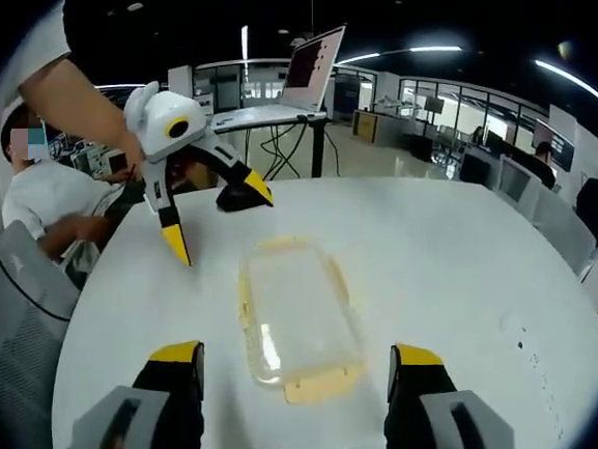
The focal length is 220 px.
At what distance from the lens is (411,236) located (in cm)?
33.1

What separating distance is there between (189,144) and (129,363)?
0.256m

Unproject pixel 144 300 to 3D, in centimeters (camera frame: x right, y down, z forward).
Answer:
(-18.7, 8.8, 20.4)

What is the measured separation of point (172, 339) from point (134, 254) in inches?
7.02

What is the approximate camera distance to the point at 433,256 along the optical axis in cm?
29.0

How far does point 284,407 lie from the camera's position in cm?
12.9

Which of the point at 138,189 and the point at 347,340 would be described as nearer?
the point at 347,340

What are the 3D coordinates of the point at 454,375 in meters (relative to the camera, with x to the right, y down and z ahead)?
(0.159, 0.147, 0.136)

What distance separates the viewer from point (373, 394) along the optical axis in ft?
0.446

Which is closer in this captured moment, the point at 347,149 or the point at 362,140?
the point at 347,149

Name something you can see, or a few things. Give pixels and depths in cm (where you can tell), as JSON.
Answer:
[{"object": "white table", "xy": [457, 276], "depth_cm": 25.3}, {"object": "clear plastic food container", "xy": [296, 323]}, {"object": "grey chair", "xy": [22, 317]}]

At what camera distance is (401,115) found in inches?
167.76

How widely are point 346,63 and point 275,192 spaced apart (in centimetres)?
636.9

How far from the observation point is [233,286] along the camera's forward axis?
23.6 centimetres

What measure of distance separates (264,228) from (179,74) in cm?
624.8

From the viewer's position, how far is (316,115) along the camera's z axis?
1.489 ft

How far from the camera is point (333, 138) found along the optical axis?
4.567m

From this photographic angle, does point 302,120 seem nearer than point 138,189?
Yes
